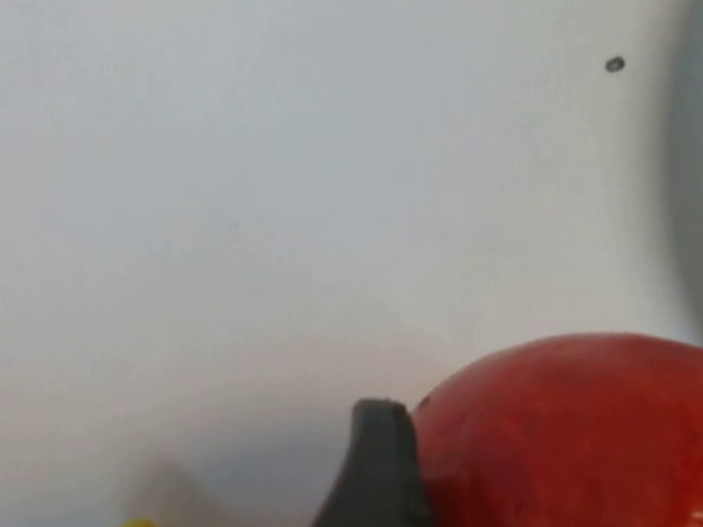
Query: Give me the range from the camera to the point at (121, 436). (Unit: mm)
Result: Its depth is about 192 millimetres.
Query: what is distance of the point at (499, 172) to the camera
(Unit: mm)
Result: Roughly 193 millimetres.
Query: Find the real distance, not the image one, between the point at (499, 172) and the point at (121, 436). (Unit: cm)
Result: Around 10.2 centimetres.
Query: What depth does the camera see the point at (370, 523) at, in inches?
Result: It's 3.1 inches away.
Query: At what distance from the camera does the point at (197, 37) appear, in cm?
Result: Close to 19.7 centimetres.
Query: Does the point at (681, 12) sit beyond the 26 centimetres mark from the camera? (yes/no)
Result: no
